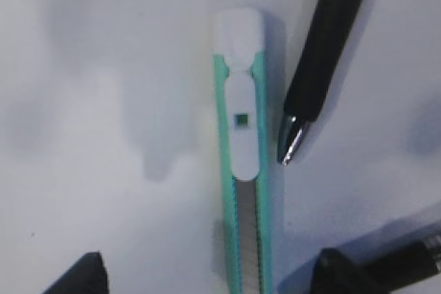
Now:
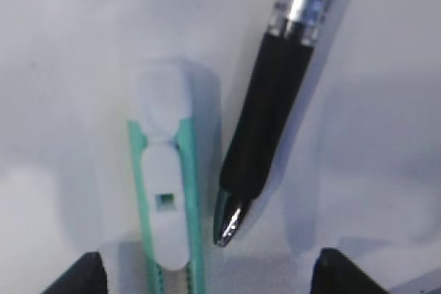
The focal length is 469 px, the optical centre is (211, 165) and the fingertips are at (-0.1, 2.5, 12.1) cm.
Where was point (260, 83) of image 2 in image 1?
[320, 23]
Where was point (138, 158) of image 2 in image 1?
[221, 86]
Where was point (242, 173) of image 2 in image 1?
[303, 99]
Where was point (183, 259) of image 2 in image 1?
[253, 171]
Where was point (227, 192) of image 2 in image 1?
[291, 117]
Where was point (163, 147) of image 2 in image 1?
[241, 76]
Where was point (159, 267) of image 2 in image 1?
[234, 179]
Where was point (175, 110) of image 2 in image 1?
[252, 45]
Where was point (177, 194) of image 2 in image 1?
[251, 115]
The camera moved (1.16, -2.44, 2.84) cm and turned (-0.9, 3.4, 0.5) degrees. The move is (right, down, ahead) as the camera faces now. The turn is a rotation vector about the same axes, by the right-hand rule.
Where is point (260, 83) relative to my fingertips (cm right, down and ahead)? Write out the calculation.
Same point in image 1: (320, 23)
Lens distortion: small
With the camera's turn undone = (320, 23) rotated by (0.9, -3.4, -0.5) degrees = (290, 16)
Shift in y = 16 - 83 = -67 px
Pixels from centre = 16 - 165 = -149 px
Depth = (focal length * move down - pixels from centre * move ahead) / shift = (469 * (-2.44) - (-149) * 2.84) / (-67) = (-1144.36 - (-423.16)) / (-67) = -721.2 / (-67) = 10.8 cm
Right of the camera = (x - centre x) * depth / focal length = (260 - 211) * 10.8 / 469 = 1.1 cm
Down from the camera = (y - centre y) * depth / focal length = (83 - 165) * 10.8 / 469 = -1.9 cm
From the fingertips = (right, down, depth) - fingertips = (1.1, -1.9, 10.8) - (-0.1, 2.5, 12.1) = (1.2, -4.4, -1.3) cm
Between the fingers? no
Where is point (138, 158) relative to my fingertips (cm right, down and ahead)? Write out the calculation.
Same point in image 1: (221, 86)
Lens distortion: small
With the camera's turn undone = (221, 86) rotated by (0.9, -3.4, -0.5) degrees = (192, 78)
Shift in y = 78 - 158 = -80 px
Pixels from centre = 78 - 165 = -87 px
Depth = (focal length * move down - pixels from centre * move ahead) / shift = (469 * (-2.44) - (-87) * 2.84) / (-80) = (-1144.36 - (-247.08)) / (-80) = -897.28 / (-80) = 11.2 cm
Right of the camera = (x - centre x) * depth / focal length = (138 - 211) * 11.2 / 469 = -1.7 cm
Down from the camera = (y - centre y) * depth / focal length = (158 - 165) * 11.2 / 469 = -0.2 cm
From the fingertips = (right, down, depth) - fingertips = (-1.7, -0.2, 11.2) - (-0.1, 2.5, 12.1) = (-1.6, -2.7, -0.9) cm
Between the fingers? no
